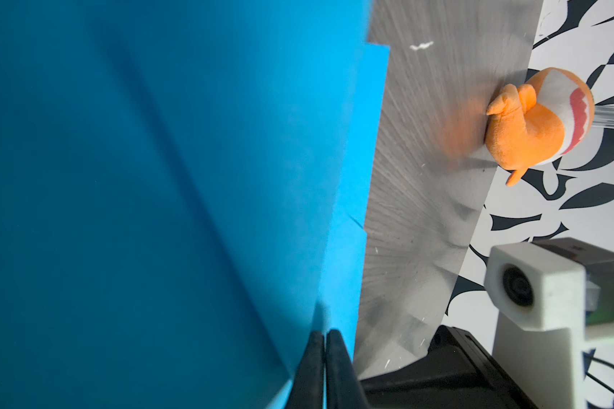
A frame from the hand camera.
The left-right offset of the orange shark plush with respect to the end effector is 27 centimeters right.
The z-distance from the camera to the orange shark plush is 30 centimeters.
